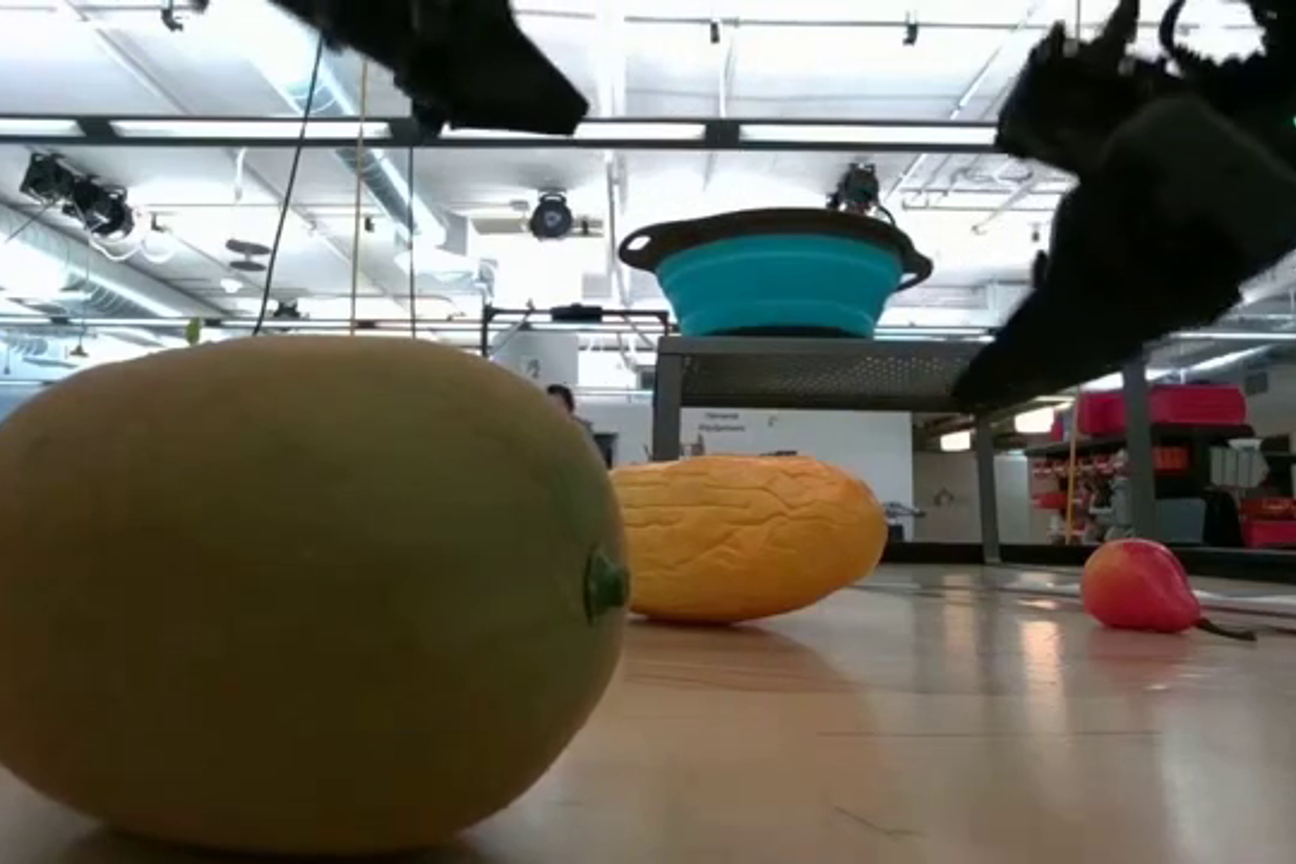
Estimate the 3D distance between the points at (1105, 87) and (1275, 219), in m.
0.085
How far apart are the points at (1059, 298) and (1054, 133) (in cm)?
7.0
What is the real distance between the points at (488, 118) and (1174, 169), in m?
0.361
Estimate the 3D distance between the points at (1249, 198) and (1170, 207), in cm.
1.7
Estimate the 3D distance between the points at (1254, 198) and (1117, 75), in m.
0.081
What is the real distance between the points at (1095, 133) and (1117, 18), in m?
0.037
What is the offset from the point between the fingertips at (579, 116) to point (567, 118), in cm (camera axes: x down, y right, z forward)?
-0.3, -0.8, 1.2
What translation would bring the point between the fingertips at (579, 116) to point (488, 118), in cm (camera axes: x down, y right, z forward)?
0.0, -5.4, 0.5
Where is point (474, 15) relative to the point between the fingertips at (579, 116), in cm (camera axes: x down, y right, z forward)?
-2.5, -5.0, -6.5
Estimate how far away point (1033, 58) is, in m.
0.280
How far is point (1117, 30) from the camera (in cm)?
26.2
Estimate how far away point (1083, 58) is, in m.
0.266
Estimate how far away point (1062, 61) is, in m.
0.268
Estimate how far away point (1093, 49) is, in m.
0.265
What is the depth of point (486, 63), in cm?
41.7
